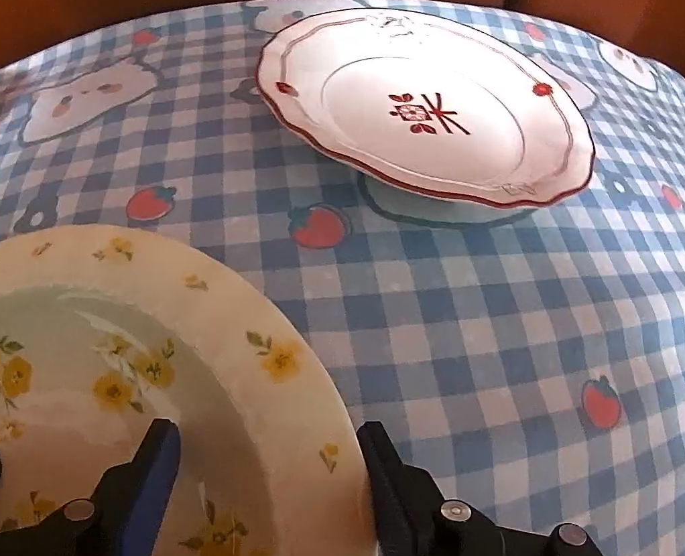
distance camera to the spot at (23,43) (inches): 10
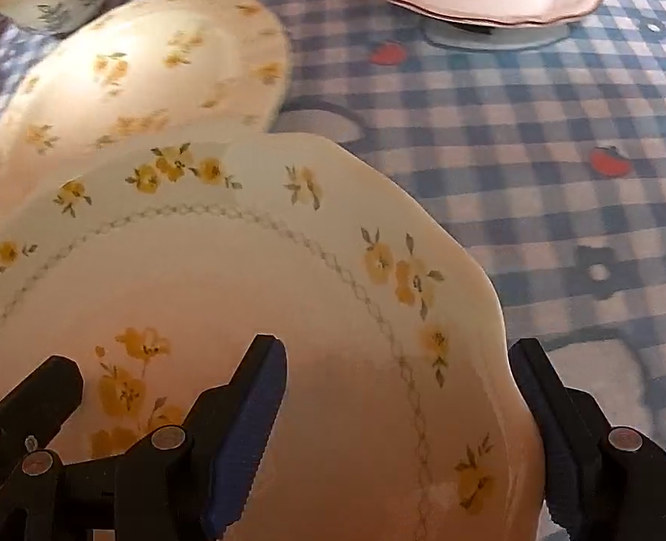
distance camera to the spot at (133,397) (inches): 6
